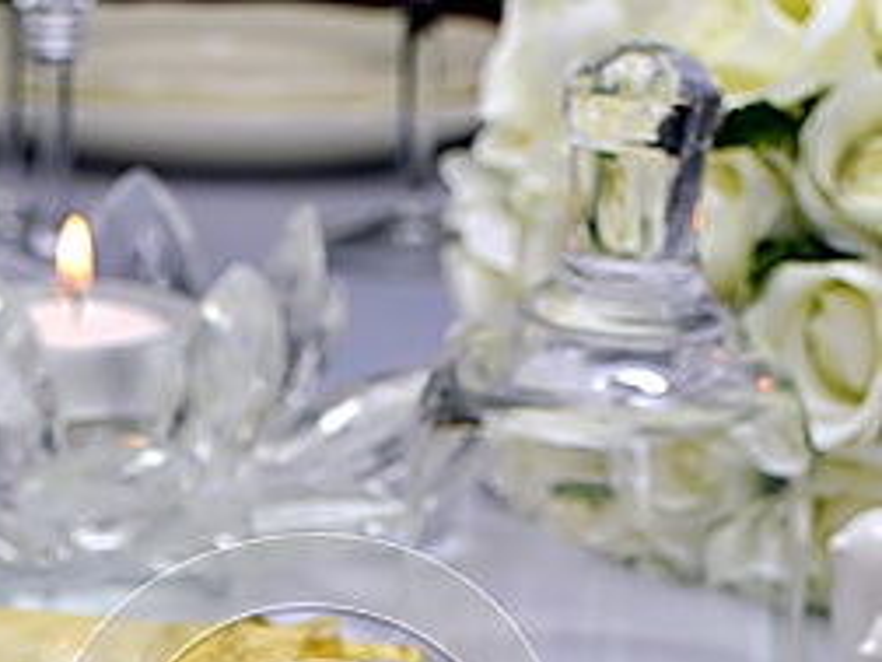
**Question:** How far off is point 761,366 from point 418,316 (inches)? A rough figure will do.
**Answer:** Roughly 9 inches

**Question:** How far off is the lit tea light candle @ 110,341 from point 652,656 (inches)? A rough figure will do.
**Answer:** Roughly 5 inches

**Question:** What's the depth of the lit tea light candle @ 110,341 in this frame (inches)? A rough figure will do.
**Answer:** Roughly 29 inches

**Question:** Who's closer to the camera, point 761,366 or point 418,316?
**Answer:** Point 761,366

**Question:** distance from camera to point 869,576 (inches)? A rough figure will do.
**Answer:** Roughly 25 inches

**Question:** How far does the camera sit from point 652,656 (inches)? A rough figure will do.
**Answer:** Roughly 27 inches

